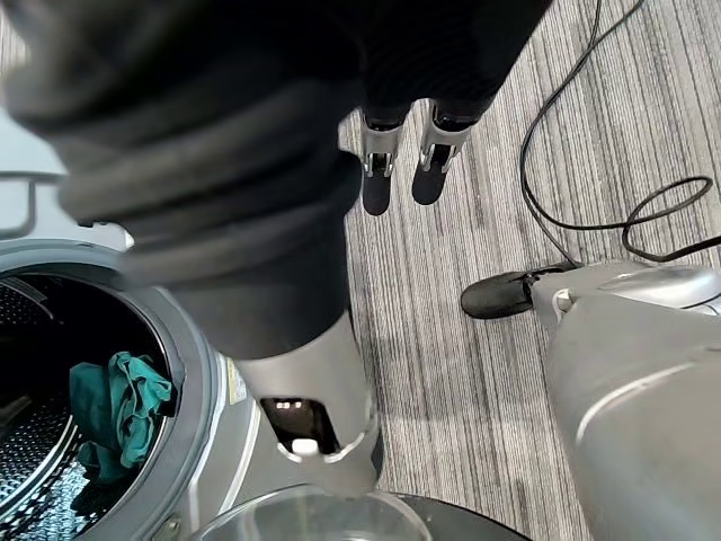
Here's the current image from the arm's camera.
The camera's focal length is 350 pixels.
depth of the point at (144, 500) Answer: About 416 millimeters.
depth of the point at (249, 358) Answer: About 72 millimeters.
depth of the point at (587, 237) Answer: About 540 millimeters.
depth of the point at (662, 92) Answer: About 513 millimeters.
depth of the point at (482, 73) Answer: About 83 millimeters.
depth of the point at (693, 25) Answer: About 499 millimeters.
